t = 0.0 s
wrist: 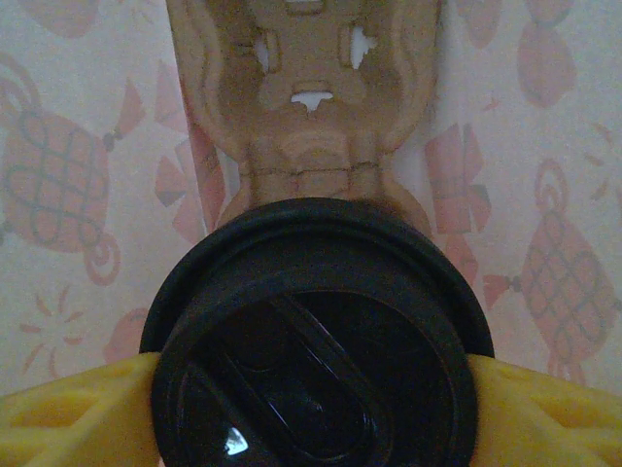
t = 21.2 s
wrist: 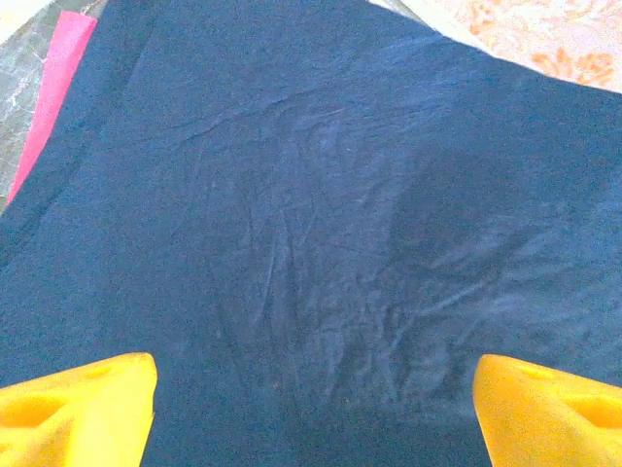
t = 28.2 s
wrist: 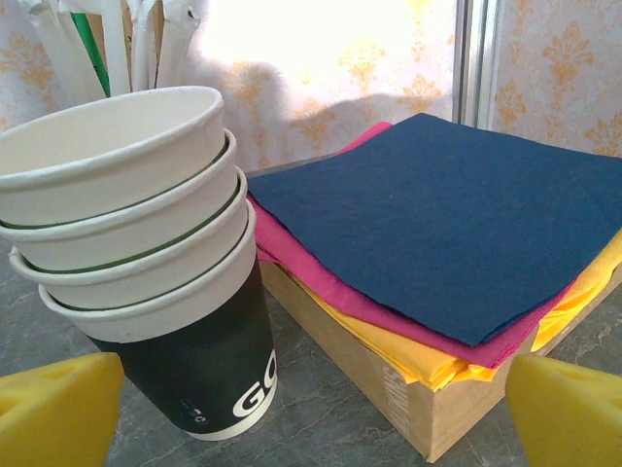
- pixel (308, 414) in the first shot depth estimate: 8.8 cm
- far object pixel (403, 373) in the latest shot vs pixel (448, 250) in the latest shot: pixel (448, 250) in the latest shot
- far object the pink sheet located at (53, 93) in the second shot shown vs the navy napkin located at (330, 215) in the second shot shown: the pink sheet
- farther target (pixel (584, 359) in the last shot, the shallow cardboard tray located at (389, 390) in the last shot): pixel (584, 359) in the last shot
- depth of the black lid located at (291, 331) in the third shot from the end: 8.2 cm
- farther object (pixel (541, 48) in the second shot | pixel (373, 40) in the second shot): pixel (541, 48) in the second shot
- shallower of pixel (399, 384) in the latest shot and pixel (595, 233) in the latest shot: pixel (399, 384) in the latest shot
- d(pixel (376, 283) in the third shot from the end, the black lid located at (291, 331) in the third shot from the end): 2.2 cm
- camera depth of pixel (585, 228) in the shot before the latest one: 11.0 cm
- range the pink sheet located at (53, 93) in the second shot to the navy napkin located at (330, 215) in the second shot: 12.0 cm
